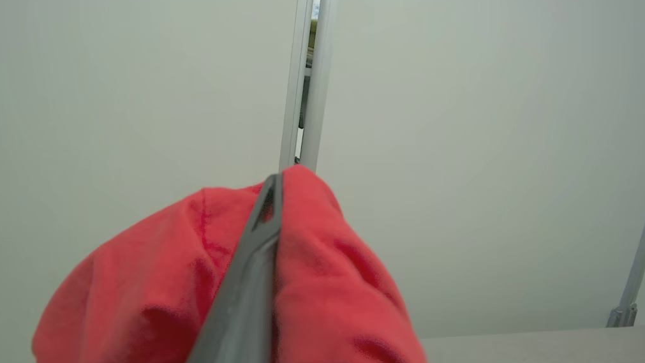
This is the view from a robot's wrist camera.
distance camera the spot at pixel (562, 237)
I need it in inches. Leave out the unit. 34.2
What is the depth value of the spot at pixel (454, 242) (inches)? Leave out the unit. 30.7
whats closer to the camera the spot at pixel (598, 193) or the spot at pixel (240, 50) spot at pixel (240, 50)
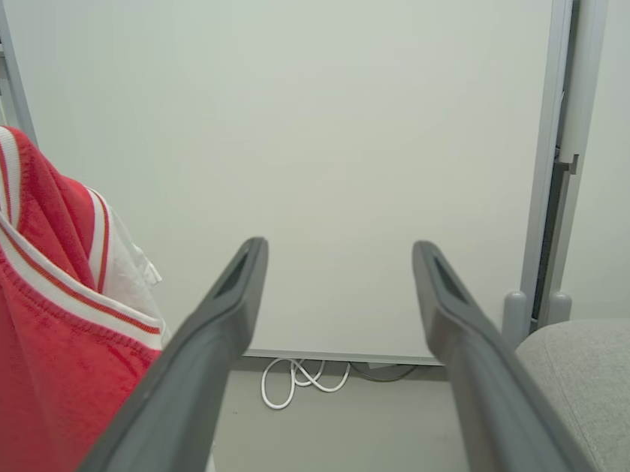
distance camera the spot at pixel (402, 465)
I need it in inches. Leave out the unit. 24.8
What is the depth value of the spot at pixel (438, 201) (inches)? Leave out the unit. 25.4
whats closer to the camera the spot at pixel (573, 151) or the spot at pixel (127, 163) spot at pixel (573, 151)
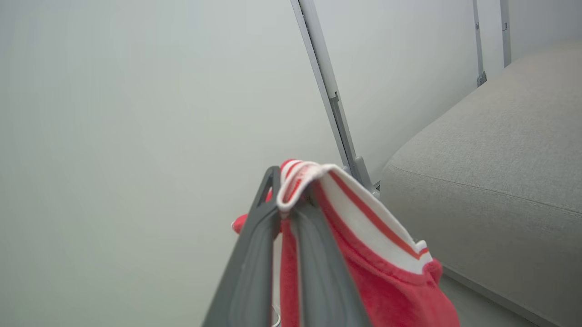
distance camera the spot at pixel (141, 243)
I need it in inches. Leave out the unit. 20.1
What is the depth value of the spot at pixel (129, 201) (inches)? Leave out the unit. 19.2
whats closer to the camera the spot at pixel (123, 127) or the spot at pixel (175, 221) spot at pixel (123, 127)
